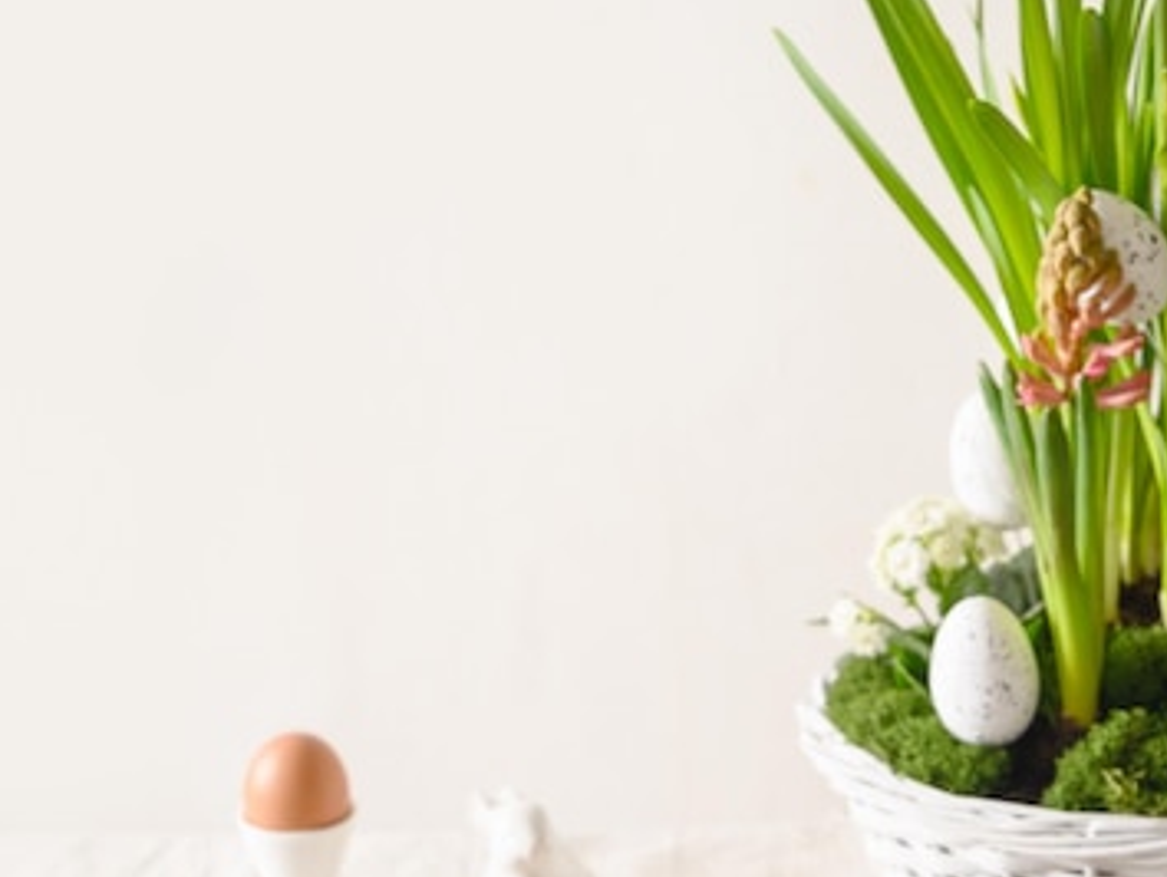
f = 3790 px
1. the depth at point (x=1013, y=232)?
4.6 ft
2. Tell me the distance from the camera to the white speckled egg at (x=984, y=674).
4.5 ft
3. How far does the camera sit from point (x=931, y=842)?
4.5 ft
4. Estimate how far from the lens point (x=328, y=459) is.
6.2 ft
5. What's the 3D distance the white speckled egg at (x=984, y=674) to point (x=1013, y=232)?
0.5 ft
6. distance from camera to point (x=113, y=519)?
6.2 ft
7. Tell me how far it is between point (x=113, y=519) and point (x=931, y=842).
2.1 ft
